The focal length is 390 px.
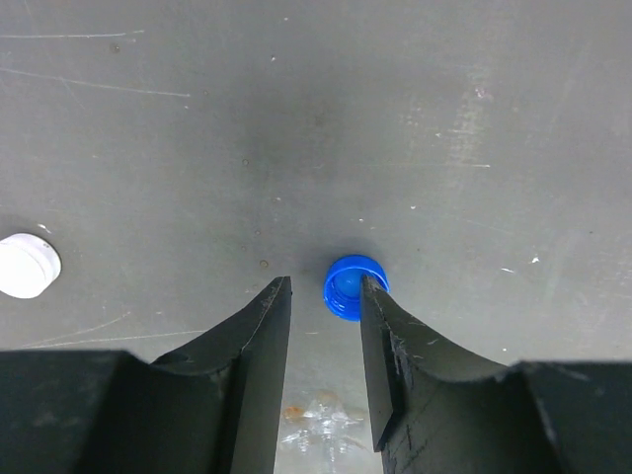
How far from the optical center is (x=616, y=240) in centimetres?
17.0

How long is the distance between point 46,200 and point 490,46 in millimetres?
206

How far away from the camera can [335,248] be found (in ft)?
0.603

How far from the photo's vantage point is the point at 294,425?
0.244 m

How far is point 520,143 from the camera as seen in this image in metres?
0.155

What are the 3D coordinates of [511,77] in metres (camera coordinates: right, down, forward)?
(0.072, -0.060, 0.144)

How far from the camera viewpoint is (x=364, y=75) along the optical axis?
0.148m

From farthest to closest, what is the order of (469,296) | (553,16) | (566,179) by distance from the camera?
(469,296), (566,179), (553,16)

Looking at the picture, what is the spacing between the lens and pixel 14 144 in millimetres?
172

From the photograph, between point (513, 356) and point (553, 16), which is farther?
point (513, 356)

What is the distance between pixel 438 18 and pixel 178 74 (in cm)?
10.2

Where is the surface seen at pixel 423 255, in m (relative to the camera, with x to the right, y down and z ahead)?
(0.048, 0.008, 0.182)

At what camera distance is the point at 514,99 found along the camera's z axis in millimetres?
148

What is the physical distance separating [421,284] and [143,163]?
141mm

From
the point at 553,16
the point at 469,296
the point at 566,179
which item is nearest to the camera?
the point at 553,16

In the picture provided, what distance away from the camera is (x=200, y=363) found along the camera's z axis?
0.242 feet

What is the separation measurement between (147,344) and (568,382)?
23.0 centimetres

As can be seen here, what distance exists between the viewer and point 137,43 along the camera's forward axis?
0.490ft

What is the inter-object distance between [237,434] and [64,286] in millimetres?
183

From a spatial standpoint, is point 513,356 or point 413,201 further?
point 513,356

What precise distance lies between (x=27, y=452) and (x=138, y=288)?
187 millimetres

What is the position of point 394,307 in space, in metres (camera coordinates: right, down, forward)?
(0.021, 0.020, 0.111)

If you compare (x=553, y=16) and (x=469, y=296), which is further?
(x=469, y=296)
